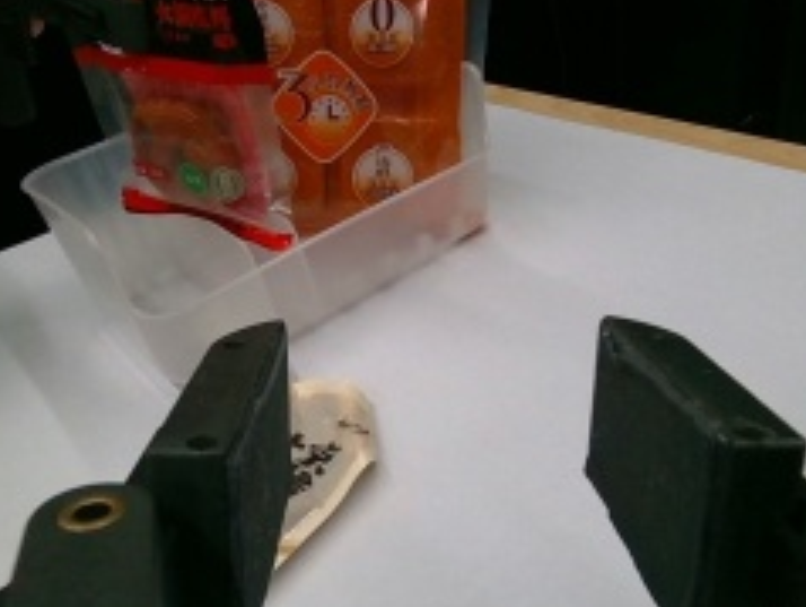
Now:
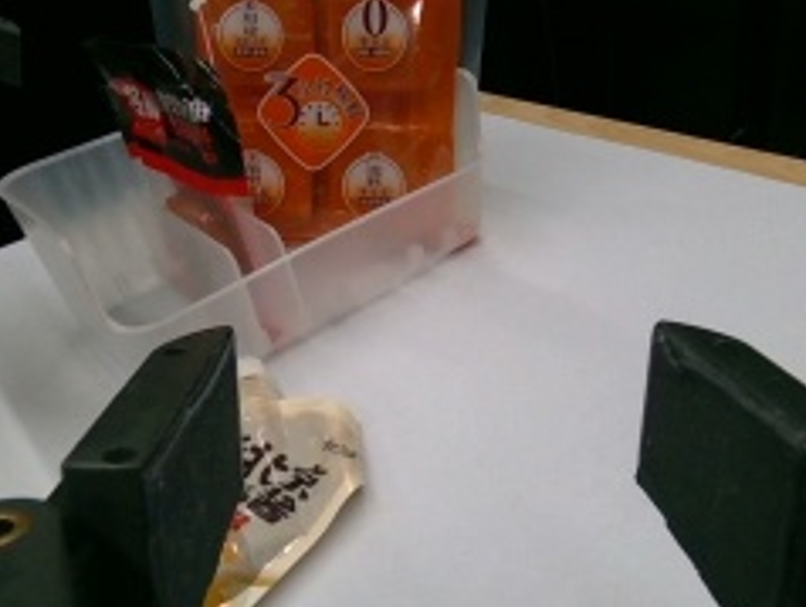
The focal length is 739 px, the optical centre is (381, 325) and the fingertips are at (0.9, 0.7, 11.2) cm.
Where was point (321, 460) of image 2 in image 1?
[336, 437]
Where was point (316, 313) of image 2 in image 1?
[329, 300]
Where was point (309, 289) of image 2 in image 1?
[322, 278]
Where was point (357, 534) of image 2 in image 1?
[369, 506]
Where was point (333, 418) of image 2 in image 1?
[347, 399]
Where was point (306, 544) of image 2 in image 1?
[322, 515]
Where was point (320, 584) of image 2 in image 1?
[335, 552]
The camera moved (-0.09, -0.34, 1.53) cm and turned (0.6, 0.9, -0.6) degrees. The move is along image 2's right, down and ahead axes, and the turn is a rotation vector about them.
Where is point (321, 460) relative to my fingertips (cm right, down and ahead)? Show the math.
Same point in image 1: (336, 437)
Lens distortion: small
Corrected for the turn = (336, 437) rotated by (-0.6, -0.9, 0.6) degrees = (323, 445)
Shift in y = 445 − 460 = -15 px
Pixels from centre = 445 − 325 = 120 px
Depth = (focal length × move down − pixels from centre × move ahead) ÷ shift = (739 × (-0.34) − 120 × 1.53) ÷ (-15) = (-251.26 − 183.6) ÷ (-15) = -434.86 ÷ (-15) = 29.0 cm
Right of the camera = (x − centre x) × depth ÷ focal length = (321 − 381) × 29.0 ÷ 739 = -2.4 cm
Down from the camera = (y − centre y) × depth ÷ focal length = (460 − 325) × 29.0 ÷ 739 = 5.3 cm
Offset = (right, down, depth) − fingertips = (-2.4, 5.3, 29.0) − (0.9, 0.7, 11.2) = (-3.3, 4.6, 17.8) cm
If I closed now, would that point be between the fingertips? no
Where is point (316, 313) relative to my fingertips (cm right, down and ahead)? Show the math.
Same point in image 1: (329, 300)
Lens distortion: small
Corrected for the turn = (329, 300) rotated by (-0.6, -0.9, 0.6) degrees = (318, 307)
Shift in y = 307 − 313 = -6 px, too small to triangulate
Estimated depth ≈ 37.0 cm
Right of the camera = (x − centre x) × depth ÷ focal length = (316 − 381) × 37.0 ÷ 739 = -3.3 cm
Down from the camera = (y − centre y) × depth ÷ focal length = (313 − 325) × 37.0 ÷ 739 = -0.6 cm
Offset = (right, down, depth) − fingertips = (-3.3, -0.6, 37.0) − (0.9, 0.7, 11.2) = (-4.2, -1.3, 25.8) cm
If I closed now, would that point be between the fingertips? no
